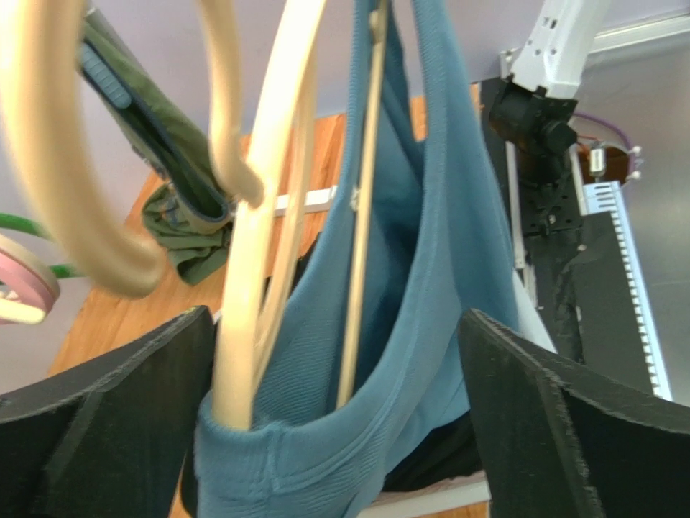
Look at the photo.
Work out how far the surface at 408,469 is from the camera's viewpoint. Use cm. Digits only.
40.4
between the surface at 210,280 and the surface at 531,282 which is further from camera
surface at 210,280
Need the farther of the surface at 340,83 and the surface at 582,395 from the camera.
surface at 340,83
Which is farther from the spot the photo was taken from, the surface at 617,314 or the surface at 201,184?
surface at 201,184
